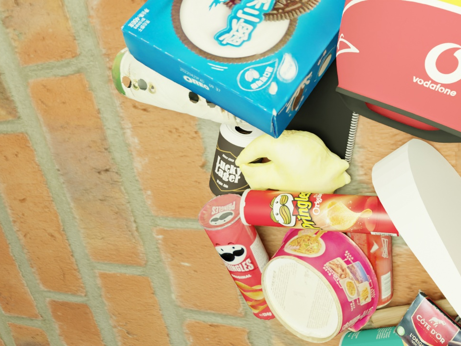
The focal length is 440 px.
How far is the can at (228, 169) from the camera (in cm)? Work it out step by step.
Edges: (239, 126), (225, 194)
Physical span across the line of sight ≈ 10.5 cm
Span in the image = √((239 − 225)² + (194 − 126)²) = 69 px
Depth = focal length × physical span / span in the image = 440 × 10.5 / 69 = 67.0 cm
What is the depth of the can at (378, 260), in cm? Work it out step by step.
Edges: (354, 232), (384, 306)
Physical span across the line of sight ≈ 11.8 cm
Span in the image = √((384 − 354)² + (306 − 232)²) = 80 px
Depth = focal length × physical span / span in the image = 440 × 11.8 / 80 = 64.9 cm
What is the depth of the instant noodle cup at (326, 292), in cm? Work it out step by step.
Edges: (261, 286), (378, 286)
Physical span across the line of sight ≈ 17.1 cm
Span in the image = 378 − 261 = 117 px
Depth = focal length × physical span / span in the image = 440 × 17.1 / 117 = 64.3 cm
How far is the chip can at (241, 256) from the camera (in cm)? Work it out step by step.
Edges: (214, 197), (271, 319)
Physical span across the line of sight ≈ 21.4 cm
Span in the image = √((271 − 214)² + (319 − 197)²) = 135 px
Depth = focal length × physical span / span in the image = 440 × 21.4 / 135 = 69.7 cm
